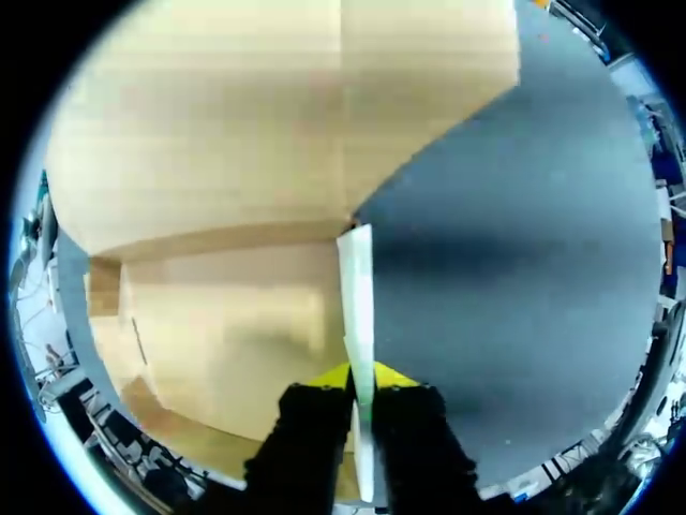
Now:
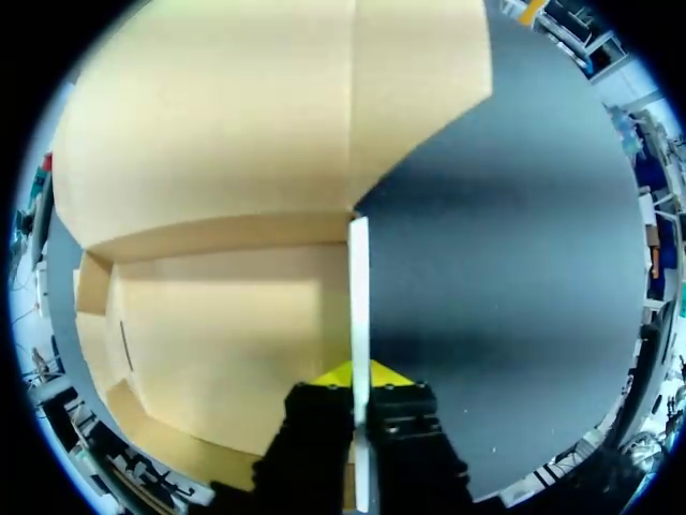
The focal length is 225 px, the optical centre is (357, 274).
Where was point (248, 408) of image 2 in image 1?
[267, 401]
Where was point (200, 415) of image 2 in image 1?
[219, 408]
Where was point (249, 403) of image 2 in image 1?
[268, 397]
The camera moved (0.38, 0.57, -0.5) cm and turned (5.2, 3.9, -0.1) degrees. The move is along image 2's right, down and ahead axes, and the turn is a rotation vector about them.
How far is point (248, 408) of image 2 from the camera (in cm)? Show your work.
Match in image 1: (267, 401)
Lens distortion: too large to triangulate
Estimated depth ≈ 10.4 cm
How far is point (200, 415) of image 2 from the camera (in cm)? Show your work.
Match in image 1: (219, 408)
Lens distortion: too large to triangulate
Estimated depth ≈ 10.3 cm
